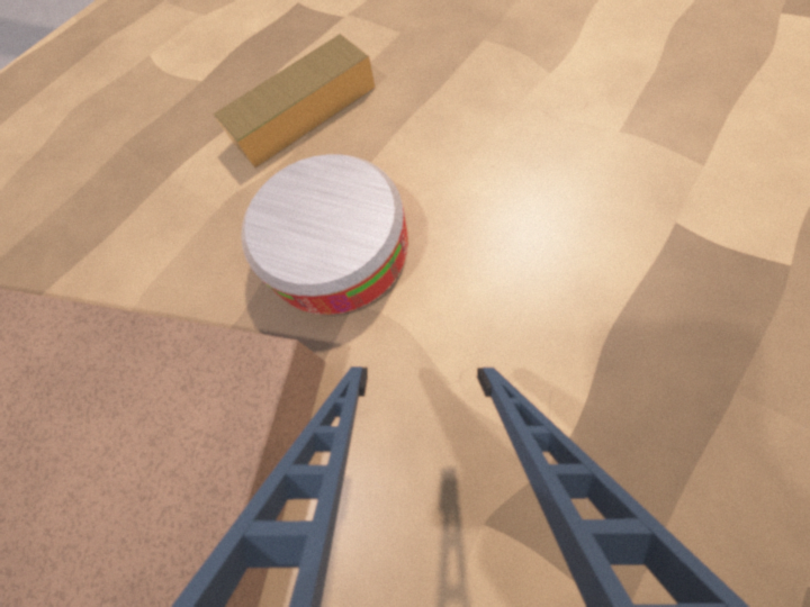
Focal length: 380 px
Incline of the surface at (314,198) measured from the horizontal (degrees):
0
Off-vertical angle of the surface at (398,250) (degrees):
1
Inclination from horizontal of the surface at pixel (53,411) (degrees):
0
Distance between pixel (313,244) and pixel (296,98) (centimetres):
11.7
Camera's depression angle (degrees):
67
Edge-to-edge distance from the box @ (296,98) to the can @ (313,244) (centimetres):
4.6
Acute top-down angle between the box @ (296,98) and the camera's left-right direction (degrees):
39
